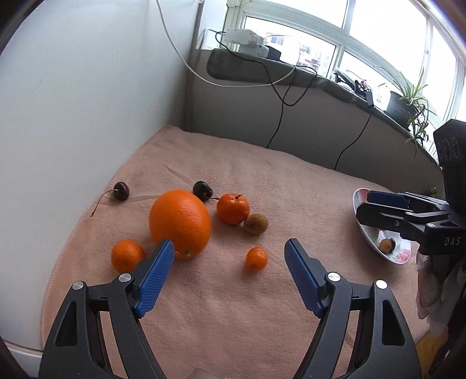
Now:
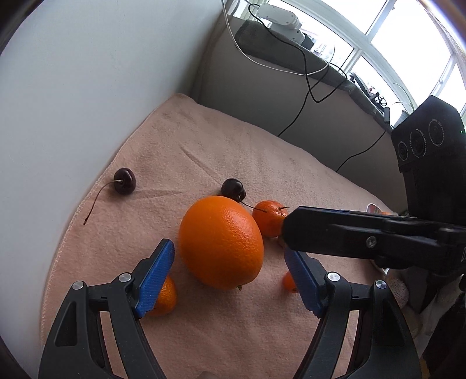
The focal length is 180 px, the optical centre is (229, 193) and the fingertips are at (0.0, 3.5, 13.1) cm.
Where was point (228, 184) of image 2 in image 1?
[196, 186]
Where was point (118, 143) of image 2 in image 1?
[117, 167]
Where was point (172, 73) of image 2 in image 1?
[156, 110]
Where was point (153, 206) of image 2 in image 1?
[140, 206]
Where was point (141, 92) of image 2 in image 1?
[129, 129]
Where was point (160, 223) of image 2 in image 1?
[144, 217]
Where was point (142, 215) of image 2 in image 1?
[132, 212]
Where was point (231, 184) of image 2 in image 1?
[198, 185]
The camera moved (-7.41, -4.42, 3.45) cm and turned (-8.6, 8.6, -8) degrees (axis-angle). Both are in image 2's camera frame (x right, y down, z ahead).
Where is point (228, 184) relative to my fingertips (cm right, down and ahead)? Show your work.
Same point in image 1: (196, 186)
Lens distortion: small
Corrected for the turn = (196, 186) rotated by (8.6, -8.6, 8) degrees = (169, 151)
Disparity in x = 169 - 228 = -59 px
Pixels from centre = 169 - 229 = -60 px
Depth = (focal length * move right - pixels from centre * move ahead) / disparity = (180 * (-7.41) - (-60) * 3.45) / (-59) = (-1333.8 - (-207)) / (-59) = -1126.8 / (-59) = 19.1 cm
Right of the camera = (x - centre x) * depth / focal length = (228 - 229) * 19.1 / 180 = -0.1 cm
Down from the camera = (y - centre y) * depth / focal length = (184 - 193) * 19.1 / 180 = -1.0 cm
From the fingertips = (right, down, depth) - fingertips = (-0.1, -1.0, 19.1) - (0.0, 3.5, 13.1) = (-0.1, -4.5, 6.0) cm
Between the fingers? no
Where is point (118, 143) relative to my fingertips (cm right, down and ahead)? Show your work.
Same point in image 1: (117, 167)
Lens distortion: too large to triangulate
Estimated depth ~ 16.3 cm
Right of the camera ~ -12.2 cm
Down from the camera ~ -5.5 cm
From the fingertips = (right, down, depth) - fingertips = (-12.2, -5.5, 16.3) - (0.0, 3.5, 13.1) = (-12.2, -9.0, 3.2) cm
Between the fingers? no
